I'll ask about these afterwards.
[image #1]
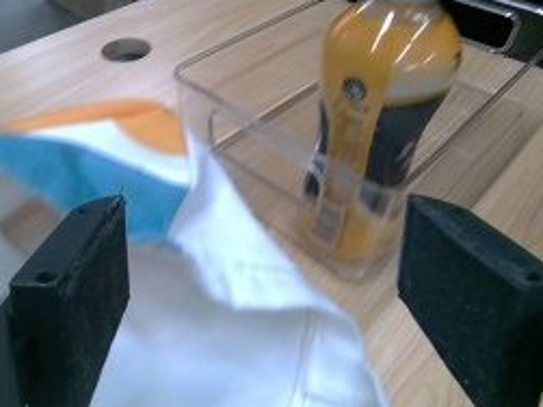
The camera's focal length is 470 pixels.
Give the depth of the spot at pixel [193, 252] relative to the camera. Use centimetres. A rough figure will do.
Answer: 22cm
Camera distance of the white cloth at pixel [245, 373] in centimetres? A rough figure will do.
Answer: 22cm
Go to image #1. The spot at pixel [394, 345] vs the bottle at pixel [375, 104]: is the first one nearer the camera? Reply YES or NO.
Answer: NO
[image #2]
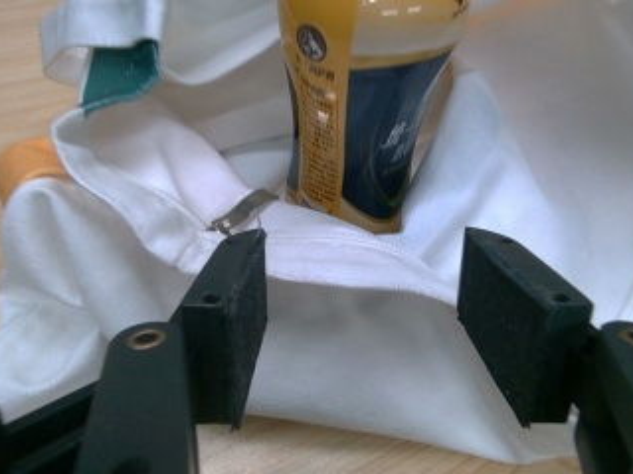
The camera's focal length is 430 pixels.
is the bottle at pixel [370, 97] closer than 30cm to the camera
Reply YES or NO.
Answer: YES
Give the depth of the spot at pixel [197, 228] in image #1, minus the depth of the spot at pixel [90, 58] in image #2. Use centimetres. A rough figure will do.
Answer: 6cm
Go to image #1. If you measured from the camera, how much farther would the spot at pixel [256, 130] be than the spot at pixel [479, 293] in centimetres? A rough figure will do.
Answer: 18cm
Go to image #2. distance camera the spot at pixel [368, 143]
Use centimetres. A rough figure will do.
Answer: 16cm
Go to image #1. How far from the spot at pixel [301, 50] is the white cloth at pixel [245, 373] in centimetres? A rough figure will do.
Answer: 34cm
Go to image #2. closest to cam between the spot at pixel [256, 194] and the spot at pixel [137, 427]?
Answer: The spot at pixel [137, 427]
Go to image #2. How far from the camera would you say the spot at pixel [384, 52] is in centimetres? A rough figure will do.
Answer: 12cm
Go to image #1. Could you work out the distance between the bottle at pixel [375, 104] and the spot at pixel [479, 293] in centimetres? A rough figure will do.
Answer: 14cm
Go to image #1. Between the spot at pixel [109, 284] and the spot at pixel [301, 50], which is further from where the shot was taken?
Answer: The spot at pixel [301, 50]
